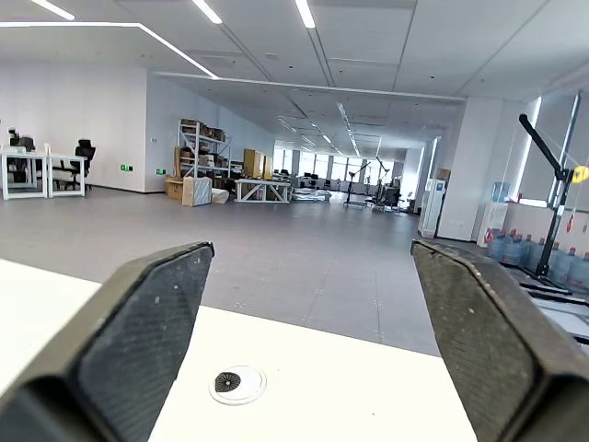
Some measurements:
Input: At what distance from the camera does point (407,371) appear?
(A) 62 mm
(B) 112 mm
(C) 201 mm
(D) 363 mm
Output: D
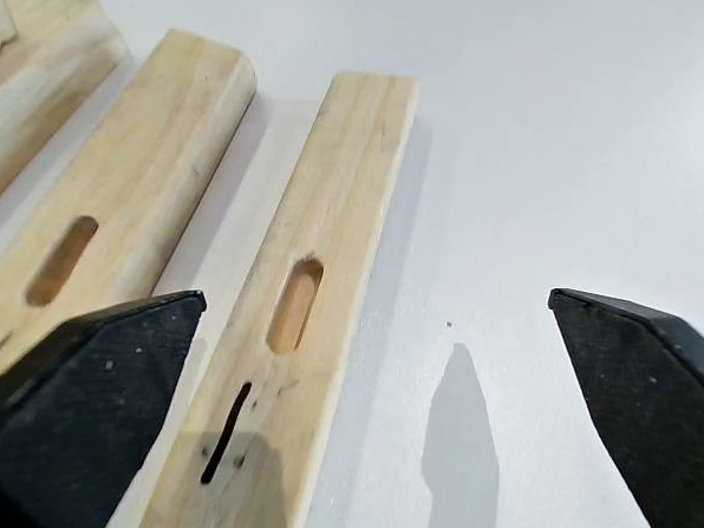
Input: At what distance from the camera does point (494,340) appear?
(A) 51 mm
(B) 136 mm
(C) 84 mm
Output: B
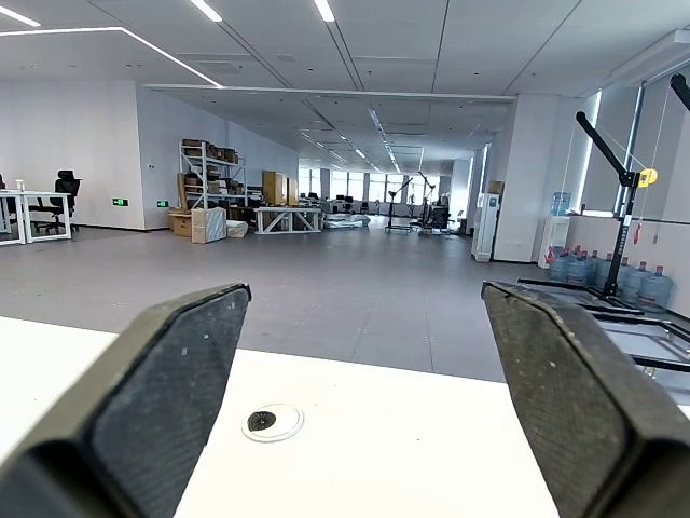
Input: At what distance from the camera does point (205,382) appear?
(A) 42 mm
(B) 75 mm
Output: B
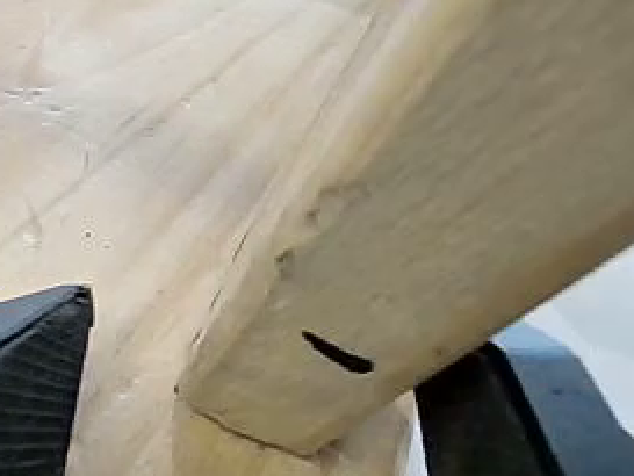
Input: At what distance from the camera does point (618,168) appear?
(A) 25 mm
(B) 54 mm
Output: B
